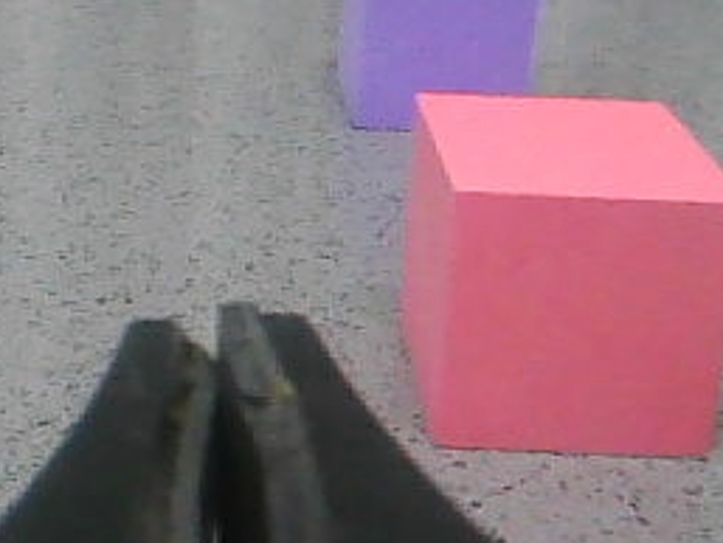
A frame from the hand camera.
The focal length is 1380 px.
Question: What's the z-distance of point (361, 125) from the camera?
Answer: 489 millimetres

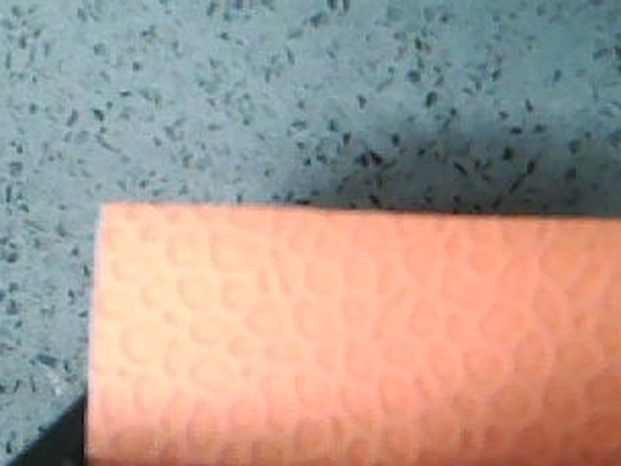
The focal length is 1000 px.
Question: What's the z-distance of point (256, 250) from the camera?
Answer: 103 millimetres

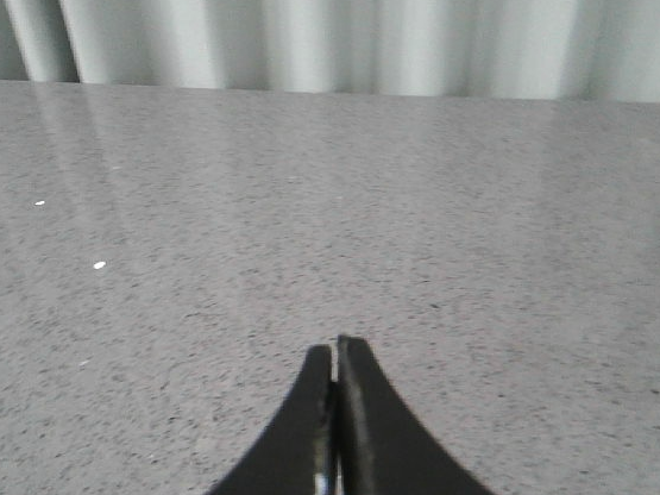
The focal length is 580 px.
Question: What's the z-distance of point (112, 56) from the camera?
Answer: 683 millimetres

